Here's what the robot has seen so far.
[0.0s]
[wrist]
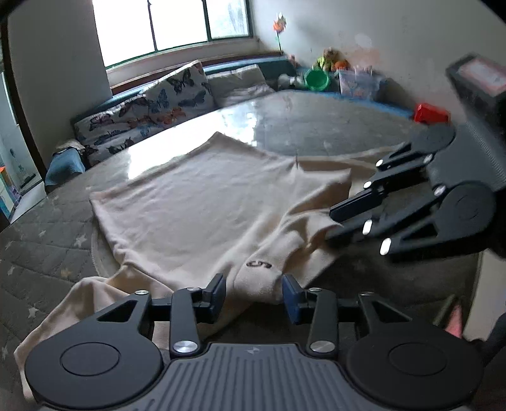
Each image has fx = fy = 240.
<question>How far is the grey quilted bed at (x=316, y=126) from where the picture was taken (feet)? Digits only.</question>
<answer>1.6</answer>
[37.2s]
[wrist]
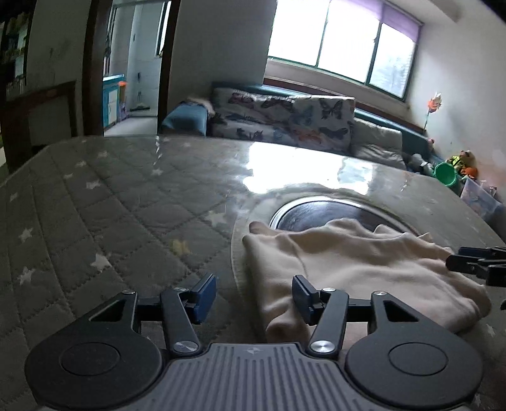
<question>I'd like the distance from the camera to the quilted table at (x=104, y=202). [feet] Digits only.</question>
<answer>0.8</answer>
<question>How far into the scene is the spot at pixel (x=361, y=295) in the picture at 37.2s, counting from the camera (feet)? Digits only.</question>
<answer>0.6</answer>
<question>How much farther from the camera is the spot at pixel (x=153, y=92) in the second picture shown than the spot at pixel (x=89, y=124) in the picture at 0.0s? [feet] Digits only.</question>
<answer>7.1</answer>
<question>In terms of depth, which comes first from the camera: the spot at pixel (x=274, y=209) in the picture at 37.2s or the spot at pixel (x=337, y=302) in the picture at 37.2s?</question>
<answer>spot at pixel (x=337, y=302) in the picture at 37.2s</answer>
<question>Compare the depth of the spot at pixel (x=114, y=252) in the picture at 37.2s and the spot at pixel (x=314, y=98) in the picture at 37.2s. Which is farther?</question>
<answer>spot at pixel (x=314, y=98) in the picture at 37.2s</answer>
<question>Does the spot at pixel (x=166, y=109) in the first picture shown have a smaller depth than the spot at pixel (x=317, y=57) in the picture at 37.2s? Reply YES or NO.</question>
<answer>YES</answer>
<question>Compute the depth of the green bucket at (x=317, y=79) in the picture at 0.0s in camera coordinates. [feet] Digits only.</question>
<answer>6.5</answer>
